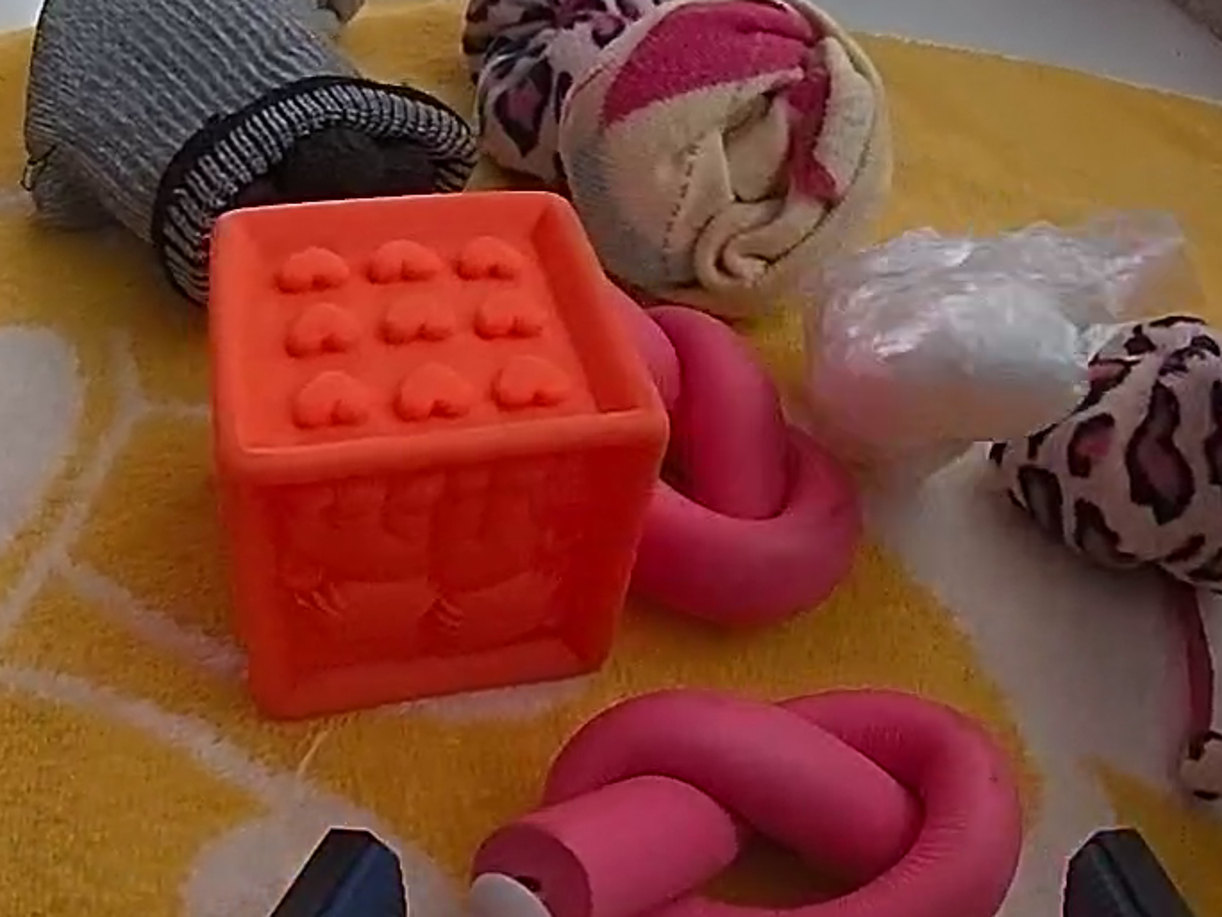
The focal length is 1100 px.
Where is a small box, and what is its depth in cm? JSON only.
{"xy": [433, 403], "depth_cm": 12.6}
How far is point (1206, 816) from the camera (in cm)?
17.7
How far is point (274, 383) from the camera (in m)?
0.124
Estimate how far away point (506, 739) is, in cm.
15.5
